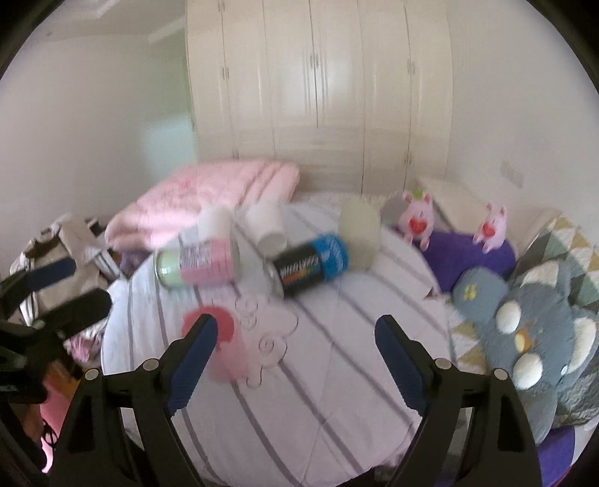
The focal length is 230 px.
Prompt: Distance from camera: which is greater, the table at column 318, row 393 or the point at column 114, row 218?
Response: the point at column 114, row 218

Prompt: From this vantage point, how far off is the pink cup at column 226, row 323?
Response: about 8.5 in

Prompt: The point at column 250, row 126: less than 35 in from camera? (Y/N)
Response: N

Prompt: Tell which is farther away: the point at column 237, row 375 or the point at column 347, row 266.
Response: the point at column 347, row 266

Prompt: What's the camera depth reading for the point at column 175, row 154?
Response: about 109.6 in

